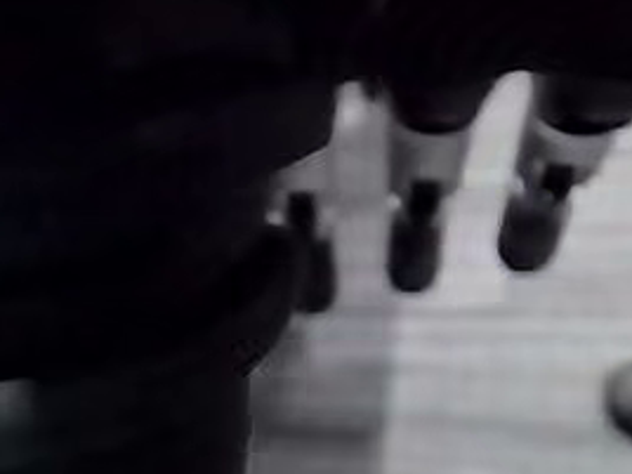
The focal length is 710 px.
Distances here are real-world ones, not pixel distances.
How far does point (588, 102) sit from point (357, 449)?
21.18 inches

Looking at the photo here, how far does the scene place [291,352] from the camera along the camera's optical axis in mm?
660

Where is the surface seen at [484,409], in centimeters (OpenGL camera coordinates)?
(14.1, -14.3, -57.0)

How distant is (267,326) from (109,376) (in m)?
0.018

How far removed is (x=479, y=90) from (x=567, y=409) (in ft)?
1.630

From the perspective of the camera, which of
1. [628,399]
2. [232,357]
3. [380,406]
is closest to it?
[232,357]

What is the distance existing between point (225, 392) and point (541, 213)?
0.104 m

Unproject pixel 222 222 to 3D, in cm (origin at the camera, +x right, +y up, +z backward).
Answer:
(-0.8, 0.1, -6.3)

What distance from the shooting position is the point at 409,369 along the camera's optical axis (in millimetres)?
608

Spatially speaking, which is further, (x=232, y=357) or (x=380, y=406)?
(x=380, y=406)

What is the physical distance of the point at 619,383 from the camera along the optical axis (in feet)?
1.713

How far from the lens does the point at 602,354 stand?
54.2cm

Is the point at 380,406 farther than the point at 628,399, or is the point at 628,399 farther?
the point at 380,406

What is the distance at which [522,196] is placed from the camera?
155 millimetres

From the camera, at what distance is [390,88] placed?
0.316ft

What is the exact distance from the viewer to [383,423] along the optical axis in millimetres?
605

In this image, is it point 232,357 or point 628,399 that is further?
point 628,399

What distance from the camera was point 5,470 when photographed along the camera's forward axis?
6.3 cm

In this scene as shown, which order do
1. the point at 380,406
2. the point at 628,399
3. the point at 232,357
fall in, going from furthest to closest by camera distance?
the point at 380,406 → the point at 628,399 → the point at 232,357

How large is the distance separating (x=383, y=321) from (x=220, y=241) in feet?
1.884

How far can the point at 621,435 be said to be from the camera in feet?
1.705

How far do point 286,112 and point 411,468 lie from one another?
0.568m

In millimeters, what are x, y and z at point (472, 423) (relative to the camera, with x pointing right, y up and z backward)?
(131, -155, -572)
